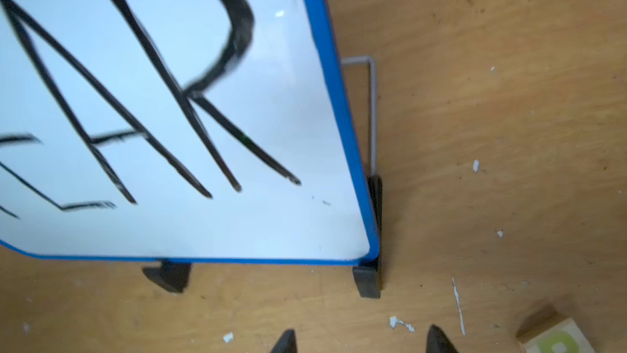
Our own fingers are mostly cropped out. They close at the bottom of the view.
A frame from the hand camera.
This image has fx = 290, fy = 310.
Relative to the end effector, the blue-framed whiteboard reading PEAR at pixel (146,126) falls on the left.
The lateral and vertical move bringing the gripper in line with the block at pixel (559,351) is 117 mm right and 63 mm down.
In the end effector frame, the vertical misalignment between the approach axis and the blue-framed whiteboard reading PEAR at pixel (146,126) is 52 mm up.
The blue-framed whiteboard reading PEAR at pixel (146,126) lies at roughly 125 mm from the camera.
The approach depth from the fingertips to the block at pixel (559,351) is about 43 mm.
